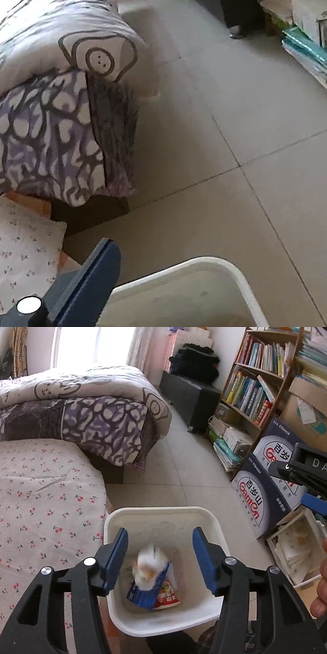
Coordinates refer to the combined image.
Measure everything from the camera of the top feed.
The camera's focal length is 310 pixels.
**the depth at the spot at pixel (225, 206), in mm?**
641 mm

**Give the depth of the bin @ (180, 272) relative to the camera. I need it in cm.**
30.5 cm

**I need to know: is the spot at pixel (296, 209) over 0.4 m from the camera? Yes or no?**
yes

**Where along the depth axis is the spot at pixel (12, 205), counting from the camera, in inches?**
20.0 in

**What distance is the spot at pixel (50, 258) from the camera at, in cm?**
40.8 cm

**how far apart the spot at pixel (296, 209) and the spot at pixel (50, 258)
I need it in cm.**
46.4 cm

